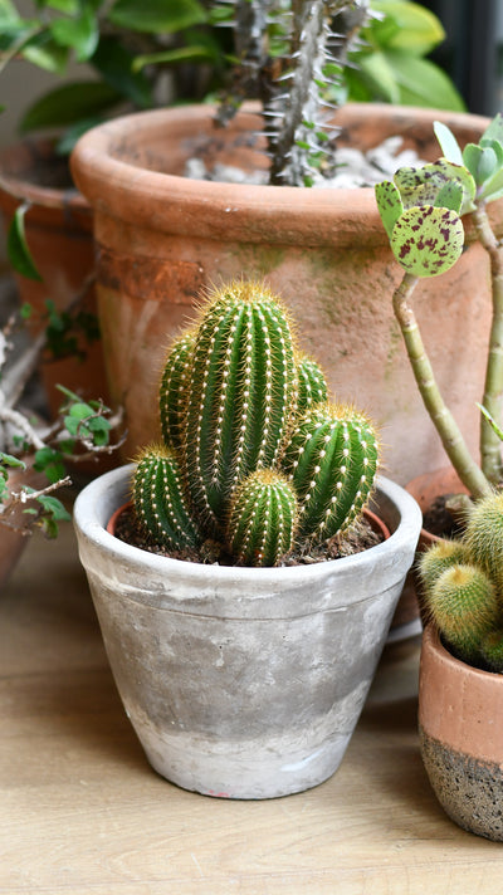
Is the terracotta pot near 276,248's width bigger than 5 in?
Yes.
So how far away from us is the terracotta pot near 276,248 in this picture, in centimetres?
71.1 cm from the camera.
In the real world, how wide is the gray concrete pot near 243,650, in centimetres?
Maybe 11.7 cm.
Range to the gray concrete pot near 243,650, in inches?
The depth is 24.7 in.
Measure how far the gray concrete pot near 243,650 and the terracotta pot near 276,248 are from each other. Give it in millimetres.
Best guess: 197 mm.
